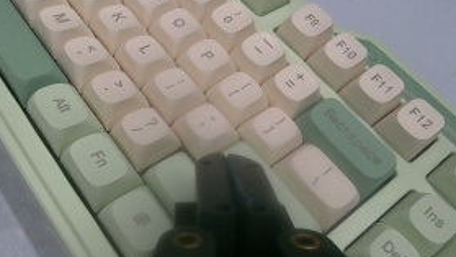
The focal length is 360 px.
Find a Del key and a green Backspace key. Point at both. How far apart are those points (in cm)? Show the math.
Del key: at (393, 252), depth: about 10.8 cm
Green Backspace key: at (345, 146), depth: about 12.1 cm
Gap across the image: about 3.5 cm
Depth gap = 12.1 - 10.8 = 1.3 cm
Distance = sqrt(gap across the image^2 + depth gap^2) = sqrt(3.5^2 + 1.3^2) = 3.7 cm
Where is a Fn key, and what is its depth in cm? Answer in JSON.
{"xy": [98, 159], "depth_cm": 10.9}
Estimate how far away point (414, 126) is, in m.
0.126
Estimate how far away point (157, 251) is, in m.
0.071
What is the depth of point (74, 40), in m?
0.127
